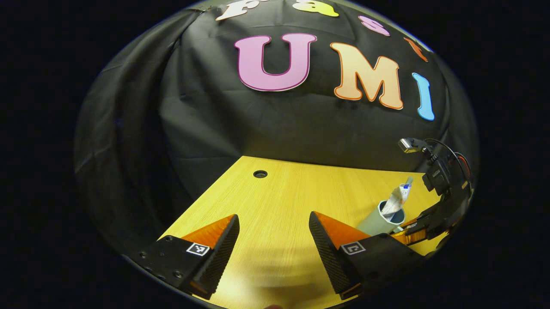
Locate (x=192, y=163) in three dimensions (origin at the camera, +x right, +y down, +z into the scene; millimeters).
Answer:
(-432, 37, 636)

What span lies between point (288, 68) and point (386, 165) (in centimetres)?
66.4

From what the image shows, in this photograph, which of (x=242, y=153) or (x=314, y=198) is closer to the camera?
(x=314, y=198)

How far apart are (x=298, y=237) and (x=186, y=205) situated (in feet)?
2.57

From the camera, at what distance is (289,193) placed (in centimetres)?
43.0

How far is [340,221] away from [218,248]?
34.7 cm

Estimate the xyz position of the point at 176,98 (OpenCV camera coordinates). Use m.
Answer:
(-0.482, -0.329, 0.493)

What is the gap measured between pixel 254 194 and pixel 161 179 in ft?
1.87

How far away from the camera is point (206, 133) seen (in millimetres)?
572

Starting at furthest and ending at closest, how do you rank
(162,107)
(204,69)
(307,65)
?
1. (162,107)
2. (204,69)
3. (307,65)

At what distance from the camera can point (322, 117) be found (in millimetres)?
495

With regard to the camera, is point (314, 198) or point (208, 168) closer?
point (314, 198)

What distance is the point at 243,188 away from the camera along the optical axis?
444mm

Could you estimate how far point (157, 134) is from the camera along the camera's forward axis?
1.702ft

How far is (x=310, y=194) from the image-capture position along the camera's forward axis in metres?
0.43

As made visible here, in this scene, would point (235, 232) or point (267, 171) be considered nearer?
point (235, 232)

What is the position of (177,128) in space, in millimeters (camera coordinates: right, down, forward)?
(-493, -165, 558)

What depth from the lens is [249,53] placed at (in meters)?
0.40

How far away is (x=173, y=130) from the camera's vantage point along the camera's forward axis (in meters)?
0.56

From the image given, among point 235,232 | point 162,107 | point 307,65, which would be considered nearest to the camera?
point 235,232

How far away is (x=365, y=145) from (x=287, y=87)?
1.402 ft

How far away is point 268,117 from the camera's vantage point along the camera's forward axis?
53.7 centimetres

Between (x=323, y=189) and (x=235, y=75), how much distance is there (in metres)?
0.61
